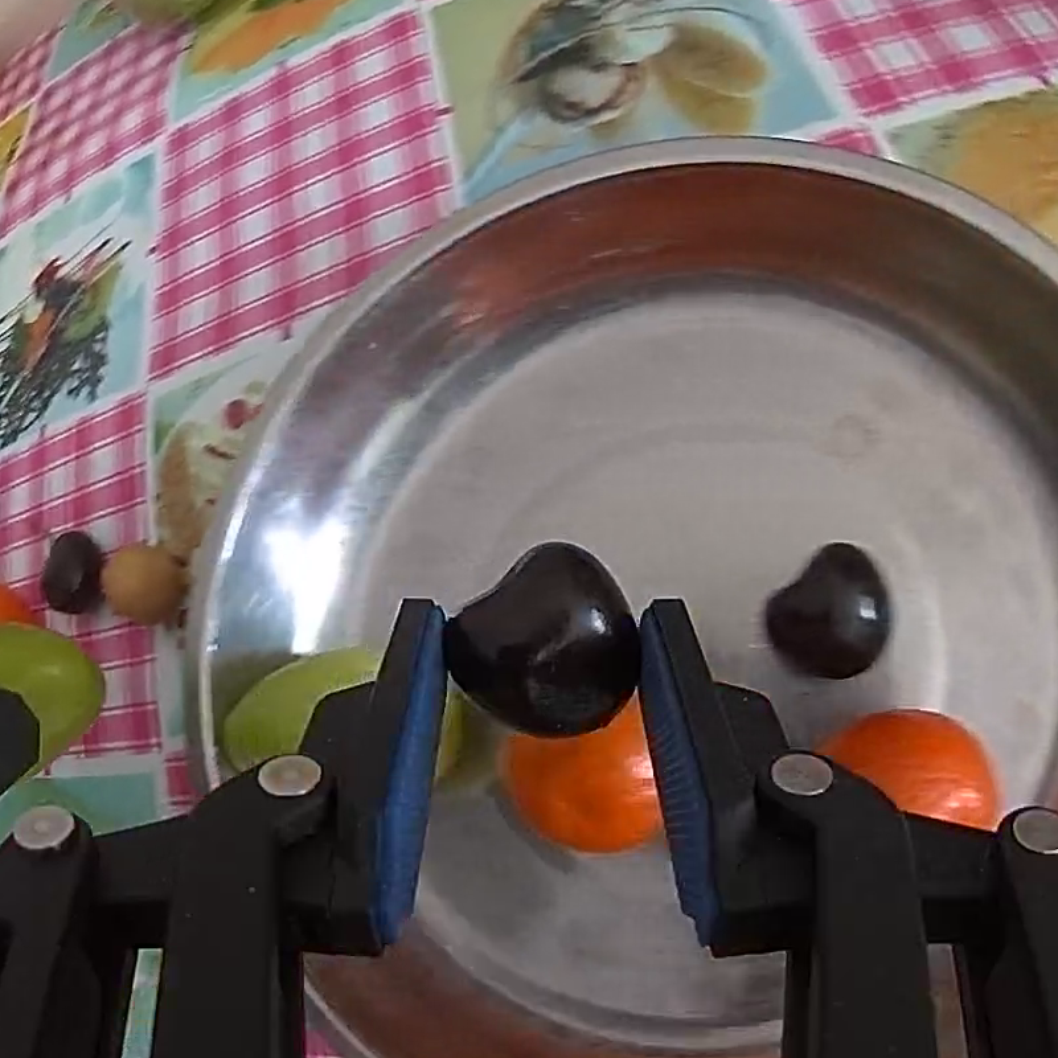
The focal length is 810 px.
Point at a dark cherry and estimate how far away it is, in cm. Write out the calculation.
Pixel: (548, 650)
Edges: (482, 710), (620, 590)
Span in the image = √((620 - 482)² + (710 - 590)²) = 183 px
Actual span ≈ 2.8 cm
Distance from the camera = focal length · actual span / span in the image = 810 · 2.8 / 183 = 12.4 cm
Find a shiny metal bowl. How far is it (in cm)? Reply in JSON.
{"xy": [694, 363], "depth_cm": 19.8}
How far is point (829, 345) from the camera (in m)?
0.19
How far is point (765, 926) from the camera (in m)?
0.07
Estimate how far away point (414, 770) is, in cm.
8.7
